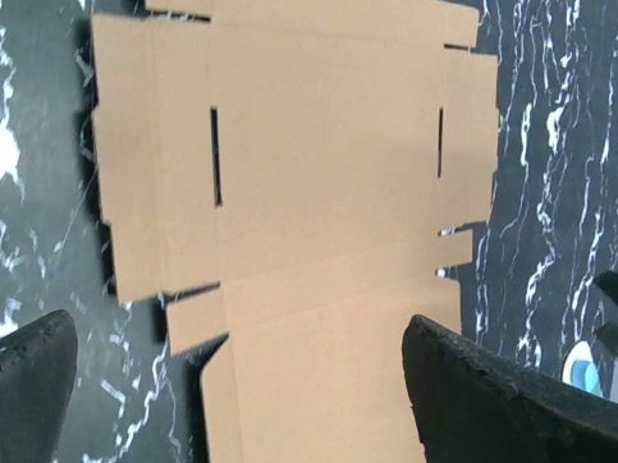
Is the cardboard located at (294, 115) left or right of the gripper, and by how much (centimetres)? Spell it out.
Three centimetres right.

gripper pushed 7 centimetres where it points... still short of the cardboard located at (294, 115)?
Yes.

